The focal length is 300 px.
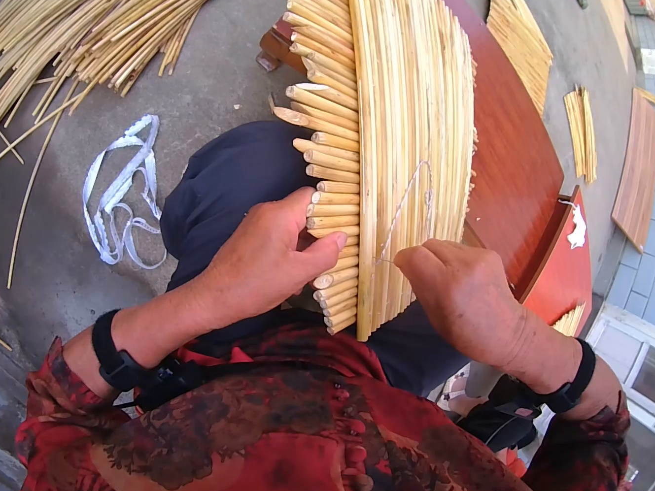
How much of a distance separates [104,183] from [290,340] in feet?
1.701

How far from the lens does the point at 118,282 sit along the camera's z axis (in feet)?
1.863

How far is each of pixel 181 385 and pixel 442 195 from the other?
40.3 cm

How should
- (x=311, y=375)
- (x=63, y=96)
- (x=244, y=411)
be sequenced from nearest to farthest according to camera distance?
(x=244, y=411), (x=311, y=375), (x=63, y=96)

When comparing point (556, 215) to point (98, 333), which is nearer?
point (98, 333)

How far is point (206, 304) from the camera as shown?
18.8 centimetres

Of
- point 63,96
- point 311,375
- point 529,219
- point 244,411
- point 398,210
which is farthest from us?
point 529,219

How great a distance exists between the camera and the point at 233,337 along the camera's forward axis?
0.298 meters

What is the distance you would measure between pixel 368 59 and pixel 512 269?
0.751 metres

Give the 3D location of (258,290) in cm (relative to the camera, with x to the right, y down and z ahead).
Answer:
(-4.4, 2.9, 19.0)

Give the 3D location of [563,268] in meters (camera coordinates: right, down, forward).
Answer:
(0.794, 0.080, 0.787)

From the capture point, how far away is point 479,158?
605 millimetres

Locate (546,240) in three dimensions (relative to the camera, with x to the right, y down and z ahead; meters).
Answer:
(0.690, -0.012, 0.768)

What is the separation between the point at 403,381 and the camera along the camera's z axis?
15.33 inches

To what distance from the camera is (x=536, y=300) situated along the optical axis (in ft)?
2.451

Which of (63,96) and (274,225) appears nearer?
(274,225)

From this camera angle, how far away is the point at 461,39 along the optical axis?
17.09 inches

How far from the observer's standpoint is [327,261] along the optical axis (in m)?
0.211

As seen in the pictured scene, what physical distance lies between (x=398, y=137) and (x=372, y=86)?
2.55 inches

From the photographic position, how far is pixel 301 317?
0.328 meters

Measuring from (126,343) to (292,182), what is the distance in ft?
0.581

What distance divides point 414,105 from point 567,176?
139.9 cm

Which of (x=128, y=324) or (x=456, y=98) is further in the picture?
(x=456, y=98)
